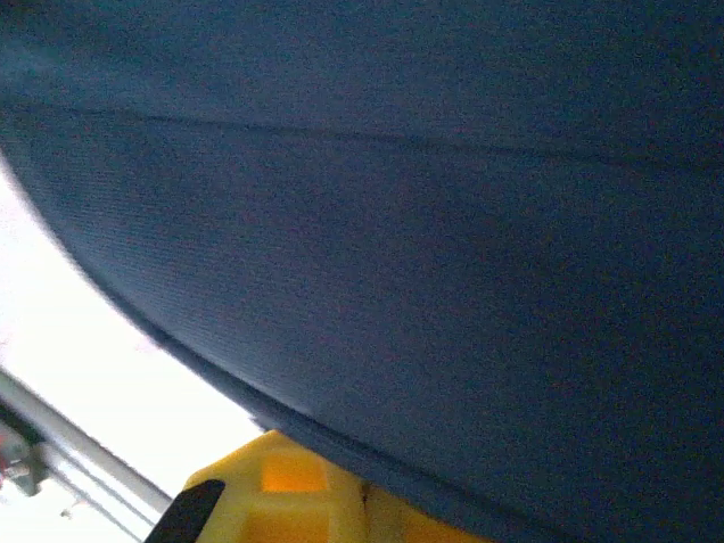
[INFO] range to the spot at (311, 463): 2.8 in
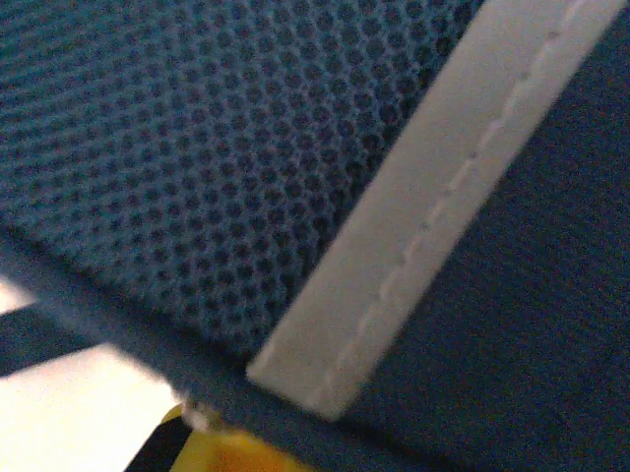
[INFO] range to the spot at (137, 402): 6.1 in
